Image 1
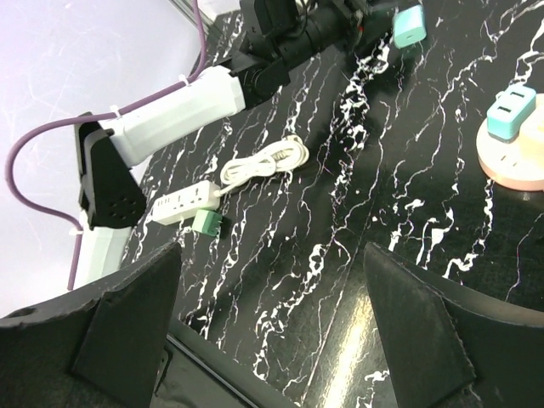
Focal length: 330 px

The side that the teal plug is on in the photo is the right.
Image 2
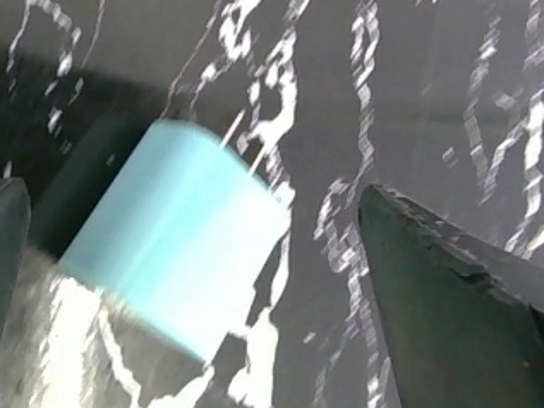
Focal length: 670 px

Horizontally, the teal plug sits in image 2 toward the left.
